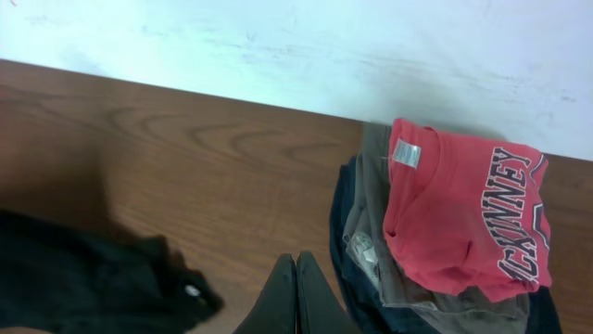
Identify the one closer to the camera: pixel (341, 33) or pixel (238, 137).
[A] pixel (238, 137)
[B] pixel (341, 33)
[B] pixel (341, 33)
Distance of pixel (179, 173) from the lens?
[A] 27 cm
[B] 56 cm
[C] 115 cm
[B] 56 cm
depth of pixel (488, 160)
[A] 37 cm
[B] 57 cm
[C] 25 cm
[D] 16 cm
[A] 37 cm
